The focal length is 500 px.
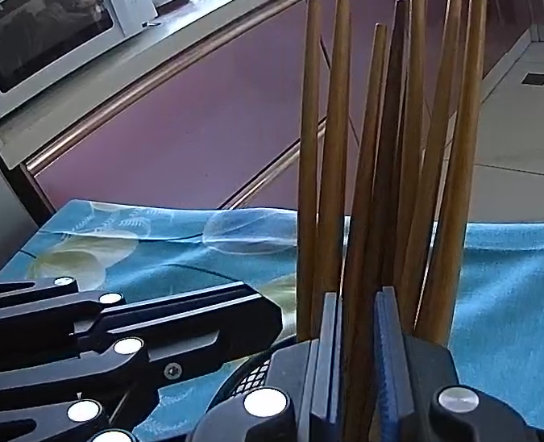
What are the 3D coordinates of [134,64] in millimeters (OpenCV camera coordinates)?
(-258, -279, 852)

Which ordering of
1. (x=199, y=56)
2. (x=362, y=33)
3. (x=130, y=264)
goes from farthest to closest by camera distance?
1. (x=362, y=33)
2. (x=199, y=56)
3. (x=130, y=264)

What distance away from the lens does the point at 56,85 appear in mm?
954

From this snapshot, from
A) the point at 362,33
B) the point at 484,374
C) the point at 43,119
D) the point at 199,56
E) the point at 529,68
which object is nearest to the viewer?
the point at 484,374

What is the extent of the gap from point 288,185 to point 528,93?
1188 millimetres

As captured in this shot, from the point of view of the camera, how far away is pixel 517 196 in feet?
4.401

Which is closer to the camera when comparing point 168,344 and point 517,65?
point 168,344

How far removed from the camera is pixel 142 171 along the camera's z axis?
0.901 metres

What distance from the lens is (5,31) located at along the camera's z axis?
0.831 meters

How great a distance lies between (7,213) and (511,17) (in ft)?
6.762

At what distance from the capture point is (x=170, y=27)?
953 mm

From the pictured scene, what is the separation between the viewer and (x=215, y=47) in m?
0.950

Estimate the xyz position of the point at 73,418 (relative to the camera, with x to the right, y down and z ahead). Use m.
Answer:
(-0.044, 0.043, 0.096)

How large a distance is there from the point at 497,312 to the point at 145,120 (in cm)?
76.2

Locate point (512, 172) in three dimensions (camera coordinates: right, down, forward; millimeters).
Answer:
(755, -149, 1427)

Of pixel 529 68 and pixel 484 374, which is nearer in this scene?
pixel 484 374

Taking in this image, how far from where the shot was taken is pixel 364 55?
1.250m

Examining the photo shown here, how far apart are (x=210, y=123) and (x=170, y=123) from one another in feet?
0.313

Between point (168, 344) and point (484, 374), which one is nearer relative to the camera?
point (168, 344)

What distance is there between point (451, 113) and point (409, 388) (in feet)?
0.291

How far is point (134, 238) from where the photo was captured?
0.481m

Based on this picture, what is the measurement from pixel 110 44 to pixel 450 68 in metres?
0.975

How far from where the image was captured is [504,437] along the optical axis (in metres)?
0.066
